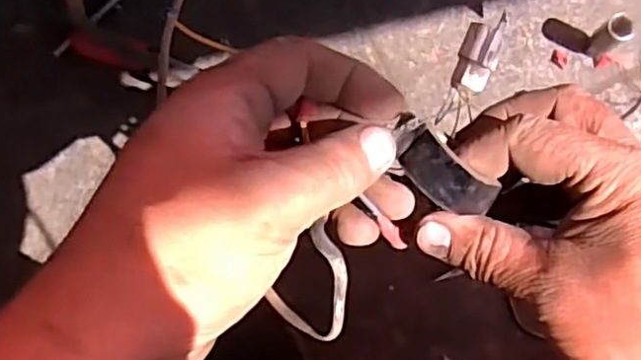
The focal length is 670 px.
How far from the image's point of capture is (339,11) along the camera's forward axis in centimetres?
73.6

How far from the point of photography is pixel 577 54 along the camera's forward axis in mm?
724

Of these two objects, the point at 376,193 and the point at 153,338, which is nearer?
the point at 153,338

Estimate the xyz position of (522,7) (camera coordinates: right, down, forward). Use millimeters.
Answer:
(229, -196, 732)

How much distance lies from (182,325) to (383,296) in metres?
0.500

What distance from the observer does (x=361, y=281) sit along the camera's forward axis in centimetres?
69.9

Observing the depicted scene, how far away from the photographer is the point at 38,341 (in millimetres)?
212

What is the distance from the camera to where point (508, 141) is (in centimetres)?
25.6

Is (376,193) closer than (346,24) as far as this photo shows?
Yes

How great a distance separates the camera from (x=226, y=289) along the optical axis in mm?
215

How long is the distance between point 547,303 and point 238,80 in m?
0.138

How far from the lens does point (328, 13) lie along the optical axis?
2.406 feet

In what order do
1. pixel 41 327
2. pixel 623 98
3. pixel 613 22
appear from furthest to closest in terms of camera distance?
1. pixel 623 98
2. pixel 613 22
3. pixel 41 327

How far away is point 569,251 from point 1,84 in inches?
26.34

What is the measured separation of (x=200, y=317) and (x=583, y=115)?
0.574ft

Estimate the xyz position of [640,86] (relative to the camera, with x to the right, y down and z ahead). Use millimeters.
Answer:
(360, -106, 711)

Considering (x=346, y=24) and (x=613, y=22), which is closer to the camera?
(x=613, y=22)

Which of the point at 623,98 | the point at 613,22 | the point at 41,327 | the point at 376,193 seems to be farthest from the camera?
the point at 623,98

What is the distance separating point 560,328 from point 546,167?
0.199 feet

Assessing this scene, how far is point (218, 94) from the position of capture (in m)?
0.240

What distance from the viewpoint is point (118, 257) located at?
21.4cm

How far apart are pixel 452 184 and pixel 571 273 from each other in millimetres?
58

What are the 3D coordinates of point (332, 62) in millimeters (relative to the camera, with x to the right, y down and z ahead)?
(5, -47, 270)
